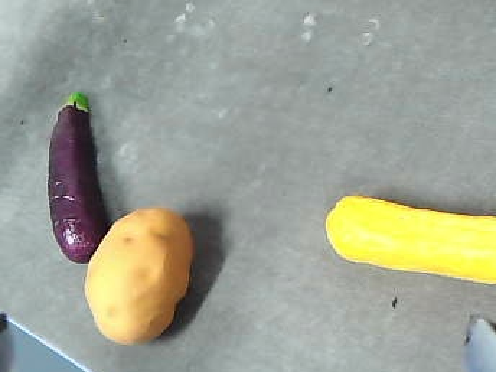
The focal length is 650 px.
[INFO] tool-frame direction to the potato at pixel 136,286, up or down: down
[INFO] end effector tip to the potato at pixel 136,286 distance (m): 0.28
